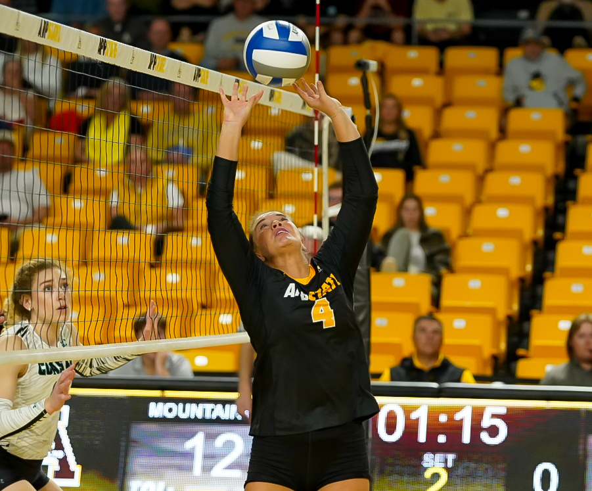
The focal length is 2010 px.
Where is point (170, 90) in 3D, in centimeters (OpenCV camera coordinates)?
(-127, -157, 2033)

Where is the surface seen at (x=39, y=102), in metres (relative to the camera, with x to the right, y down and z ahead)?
(-2.77, -1.54, 21.69)

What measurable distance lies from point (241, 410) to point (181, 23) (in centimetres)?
1818

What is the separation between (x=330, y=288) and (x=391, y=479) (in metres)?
3.32

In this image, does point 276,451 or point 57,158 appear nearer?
point 276,451

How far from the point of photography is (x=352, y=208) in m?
8.38

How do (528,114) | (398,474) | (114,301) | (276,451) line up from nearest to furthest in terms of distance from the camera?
(276,451), (398,474), (114,301), (528,114)

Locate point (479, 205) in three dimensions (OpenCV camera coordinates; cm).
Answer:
(175, -38, 1927)

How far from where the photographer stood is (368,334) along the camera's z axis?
11.9 m

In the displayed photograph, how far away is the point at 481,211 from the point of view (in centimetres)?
1919

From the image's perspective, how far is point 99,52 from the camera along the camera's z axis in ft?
28.7

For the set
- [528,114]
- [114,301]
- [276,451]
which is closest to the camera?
[276,451]

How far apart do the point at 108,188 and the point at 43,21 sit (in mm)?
11432

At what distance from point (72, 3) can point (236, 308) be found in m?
10.3

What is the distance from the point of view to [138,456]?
11.3 m

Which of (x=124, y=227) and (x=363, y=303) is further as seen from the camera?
(x=124, y=227)

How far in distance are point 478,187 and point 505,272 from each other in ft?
10.3

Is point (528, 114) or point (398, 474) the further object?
point (528, 114)

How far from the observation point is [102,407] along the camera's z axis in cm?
1145

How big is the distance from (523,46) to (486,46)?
2673 millimetres

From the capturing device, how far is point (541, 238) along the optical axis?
63.9 ft

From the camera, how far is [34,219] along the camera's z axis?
19187 mm

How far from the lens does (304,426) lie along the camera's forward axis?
7.58 meters
